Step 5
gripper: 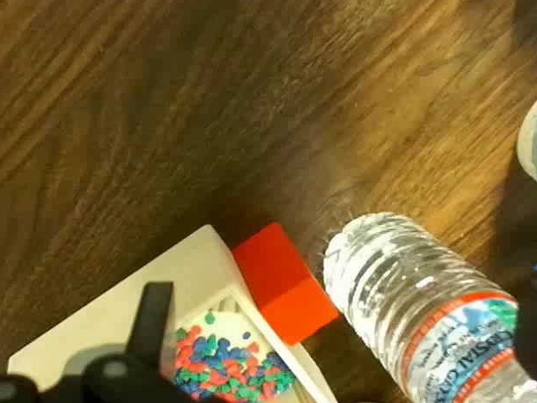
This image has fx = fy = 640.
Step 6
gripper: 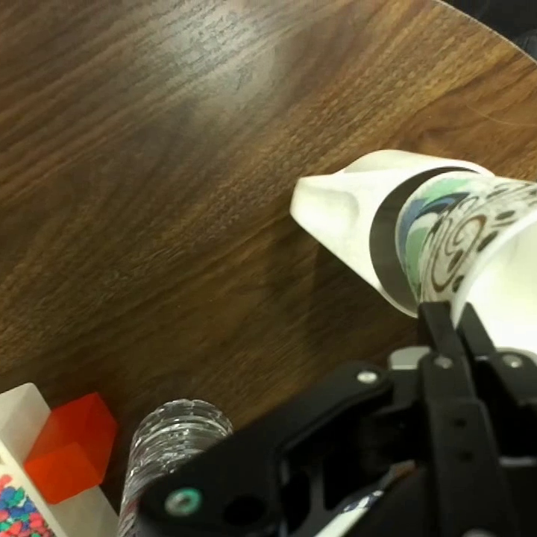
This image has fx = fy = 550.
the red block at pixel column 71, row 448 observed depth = 29.0 cm
